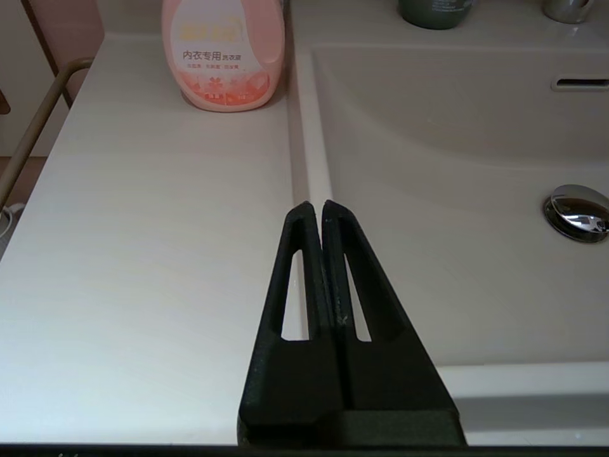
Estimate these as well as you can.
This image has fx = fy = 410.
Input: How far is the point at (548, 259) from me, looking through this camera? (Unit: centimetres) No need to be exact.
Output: 41
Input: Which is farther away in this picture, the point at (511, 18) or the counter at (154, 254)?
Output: point at (511, 18)
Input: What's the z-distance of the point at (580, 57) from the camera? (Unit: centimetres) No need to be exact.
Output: 47
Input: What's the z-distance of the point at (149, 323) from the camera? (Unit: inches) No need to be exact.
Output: 12
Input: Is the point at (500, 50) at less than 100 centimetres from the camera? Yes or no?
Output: Yes.
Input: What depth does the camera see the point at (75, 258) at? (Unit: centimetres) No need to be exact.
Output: 33
